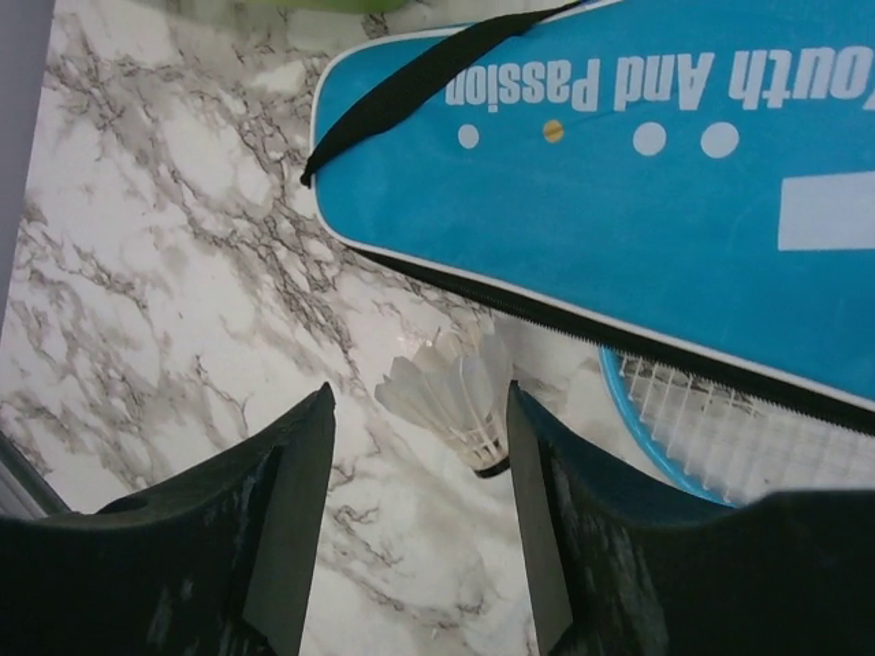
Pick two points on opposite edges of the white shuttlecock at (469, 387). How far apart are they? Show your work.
Actual size ≈ 5.1 cm
Opposite edges: (436, 434), (502, 341)
Apparent size = √((502 − 436)² + (434 − 341)²) = 114 px
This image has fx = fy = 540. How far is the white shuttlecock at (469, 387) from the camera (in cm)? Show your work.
Depth = focal length × actual size ÷ apparent size = 540 × 5.1 ÷ 114 = 24.2 cm
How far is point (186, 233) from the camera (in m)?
0.369
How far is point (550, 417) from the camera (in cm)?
11.8
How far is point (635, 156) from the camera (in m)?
0.206
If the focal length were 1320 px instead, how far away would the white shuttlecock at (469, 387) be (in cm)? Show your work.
Depth = focal length × actual size ÷ apparent size = 1320 × 5.1 ÷ 114 = 59.1 cm
